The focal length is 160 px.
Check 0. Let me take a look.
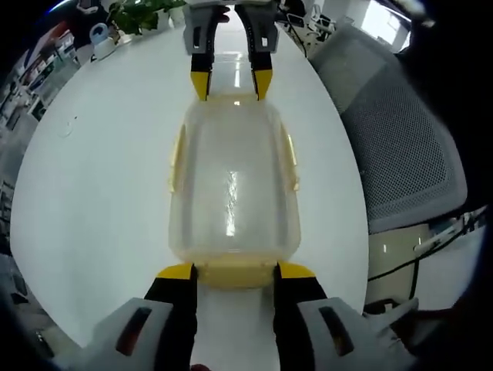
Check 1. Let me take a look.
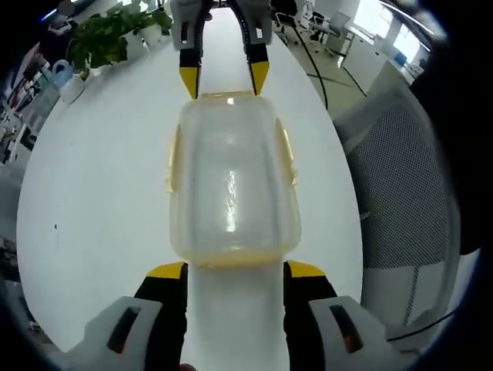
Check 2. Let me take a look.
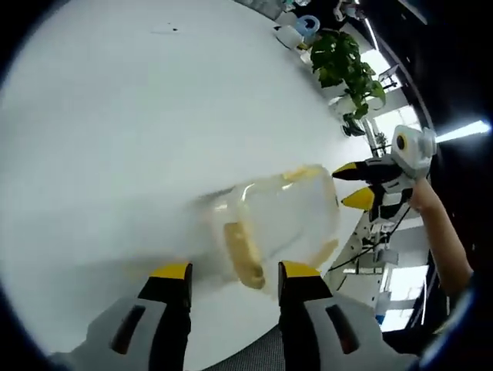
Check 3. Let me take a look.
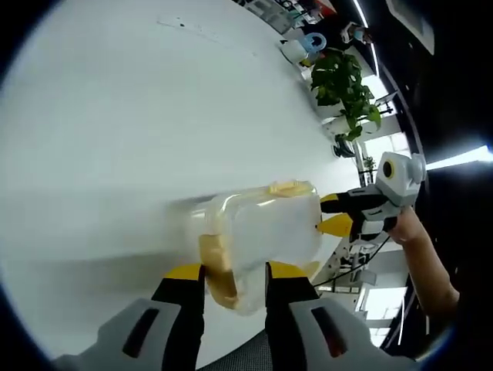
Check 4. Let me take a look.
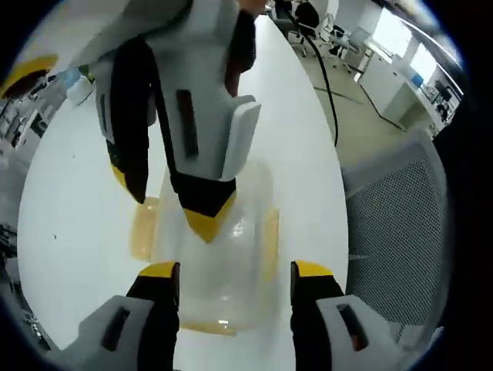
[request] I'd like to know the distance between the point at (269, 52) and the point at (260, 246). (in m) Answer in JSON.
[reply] {"estimate_m": 0.558}
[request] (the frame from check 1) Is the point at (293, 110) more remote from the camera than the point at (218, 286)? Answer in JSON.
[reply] {"estimate": true}
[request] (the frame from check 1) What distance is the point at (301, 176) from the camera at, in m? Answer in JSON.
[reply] {"estimate_m": 0.217}
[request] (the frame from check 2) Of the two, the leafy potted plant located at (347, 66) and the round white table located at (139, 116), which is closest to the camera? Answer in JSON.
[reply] {"estimate": "round white table"}
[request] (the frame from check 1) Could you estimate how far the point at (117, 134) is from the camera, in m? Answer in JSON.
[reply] {"estimate_m": 0.234}
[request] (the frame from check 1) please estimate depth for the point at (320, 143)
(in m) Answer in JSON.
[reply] {"estimate_m": 0.238}
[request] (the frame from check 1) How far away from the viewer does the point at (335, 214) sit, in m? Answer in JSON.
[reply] {"estimate_m": 0.200}
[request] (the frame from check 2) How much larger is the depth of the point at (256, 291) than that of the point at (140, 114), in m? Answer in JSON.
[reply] {"estimate_m": 0.045}
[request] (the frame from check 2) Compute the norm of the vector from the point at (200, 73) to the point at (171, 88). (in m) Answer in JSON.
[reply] {"estimate_m": 0.062}
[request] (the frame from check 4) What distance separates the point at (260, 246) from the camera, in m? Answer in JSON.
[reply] {"estimate_m": 0.198}
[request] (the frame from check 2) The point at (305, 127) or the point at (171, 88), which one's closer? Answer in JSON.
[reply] {"estimate": "point at (171, 88)"}
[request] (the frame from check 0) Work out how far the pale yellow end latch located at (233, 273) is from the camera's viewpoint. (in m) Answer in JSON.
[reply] {"estimate_m": 0.110}
